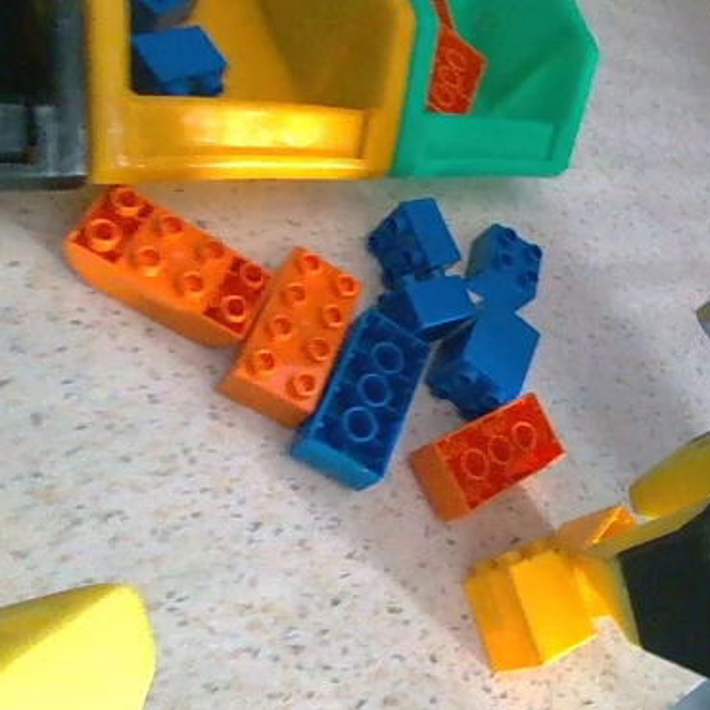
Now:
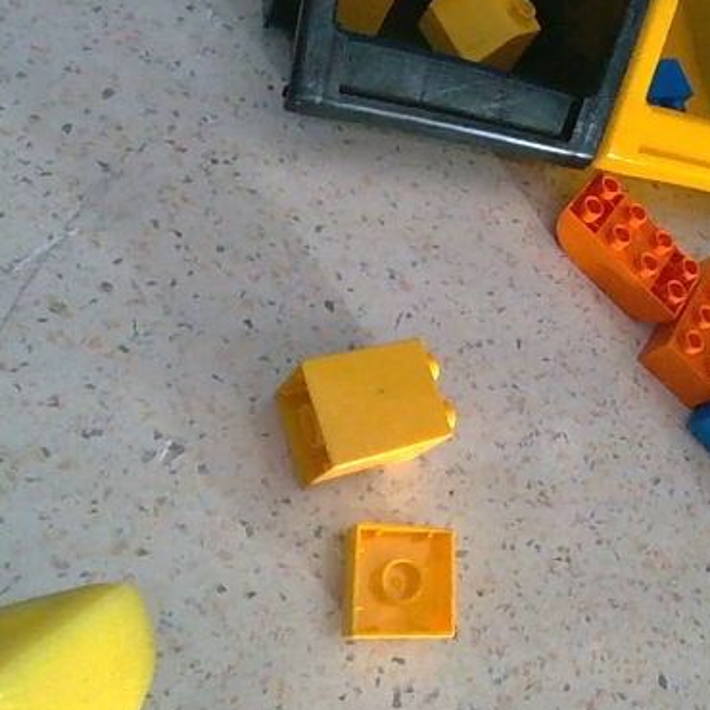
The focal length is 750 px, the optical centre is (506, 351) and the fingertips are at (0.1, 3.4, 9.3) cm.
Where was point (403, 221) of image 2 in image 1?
out of view
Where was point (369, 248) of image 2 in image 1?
out of view
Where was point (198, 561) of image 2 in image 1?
out of view
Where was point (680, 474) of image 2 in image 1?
[287, 508]
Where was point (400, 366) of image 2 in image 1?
out of view
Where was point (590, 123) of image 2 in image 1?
[60, 134]
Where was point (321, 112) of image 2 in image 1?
out of view
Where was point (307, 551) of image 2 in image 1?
out of view
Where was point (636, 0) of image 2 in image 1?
out of view
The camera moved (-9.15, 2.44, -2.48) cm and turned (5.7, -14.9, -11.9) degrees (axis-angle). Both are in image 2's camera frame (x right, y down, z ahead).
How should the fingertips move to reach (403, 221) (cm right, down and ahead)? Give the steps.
Same point in image 1: out of view, so can't triangulate
Depth by eye ≈ 27.7 cm
Right of the camera = (x − centre x) × depth ÷ focal length = (403 − 506) × 27.7 ÷ 750 = -3.8 cm
Down from the camera = (y − centre y) × depth ÷ focal length = (221 − 351) × 27.7 ÷ 750 = -4.8 cm
From the fingertips = (right, down, depth) − fingertips = (-3.8, -4.8, 27.7) − (0.1, 3.4, 9.3) = (-3.9, -8.2, 18.4) cm
Between the fingers? no
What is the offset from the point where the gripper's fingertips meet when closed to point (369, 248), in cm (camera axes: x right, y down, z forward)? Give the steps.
Same point in image 1: out of view, so can't triangulate
Depth by eye ≈ 26.6 cm
Right of the camera = (x − centre x) × depth ÷ focal length = (369 − 506) × 26.6 ÷ 750 = -4.9 cm
Down from the camera = (y − centre y) × depth ÷ focal length = (248 − 351) × 26.6 ÷ 750 = -3.7 cm
From the fingertips = (right, down, depth) − fingertips = (-4.9, -3.7, 26.6) − (0.1, 3.4, 9.3) = (-5.0, -7.1, 17.3) cm
Between the fingers? no
